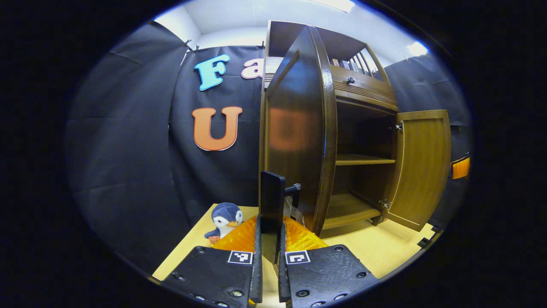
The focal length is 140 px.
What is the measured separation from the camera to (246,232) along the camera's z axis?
0.100 m

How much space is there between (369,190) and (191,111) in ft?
3.596

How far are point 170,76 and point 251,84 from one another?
1.713 ft

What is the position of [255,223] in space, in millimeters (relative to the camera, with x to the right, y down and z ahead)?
(-17, 78, 121)

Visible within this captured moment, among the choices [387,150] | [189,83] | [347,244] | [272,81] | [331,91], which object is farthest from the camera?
[189,83]

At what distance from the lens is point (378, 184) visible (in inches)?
18.61

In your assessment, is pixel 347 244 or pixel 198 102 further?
pixel 198 102

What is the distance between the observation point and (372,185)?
0.520 metres

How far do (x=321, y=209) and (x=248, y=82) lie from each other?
857 mm

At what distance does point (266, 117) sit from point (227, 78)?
24.94 inches

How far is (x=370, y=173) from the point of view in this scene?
545mm

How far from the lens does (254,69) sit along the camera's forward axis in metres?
0.723

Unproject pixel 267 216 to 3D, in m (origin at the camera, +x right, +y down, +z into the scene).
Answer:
(-0.004, 0.068, 0.123)

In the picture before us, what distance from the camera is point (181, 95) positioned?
639 mm

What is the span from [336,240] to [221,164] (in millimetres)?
721

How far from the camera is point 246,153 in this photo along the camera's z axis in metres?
0.757

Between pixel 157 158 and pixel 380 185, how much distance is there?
1.081 meters

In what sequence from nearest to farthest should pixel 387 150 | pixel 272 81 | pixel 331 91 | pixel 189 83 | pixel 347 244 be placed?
pixel 331 91, pixel 272 81, pixel 347 244, pixel 387 150, pixel 189 83

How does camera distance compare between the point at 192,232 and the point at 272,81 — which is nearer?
the point at 272,81

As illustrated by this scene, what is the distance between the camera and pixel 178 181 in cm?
69.6

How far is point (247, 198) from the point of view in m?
0.784

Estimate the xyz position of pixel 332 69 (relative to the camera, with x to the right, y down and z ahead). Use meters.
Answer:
(0.198, -0.318, 0.329)

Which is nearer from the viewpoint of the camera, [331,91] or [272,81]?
[331,91]
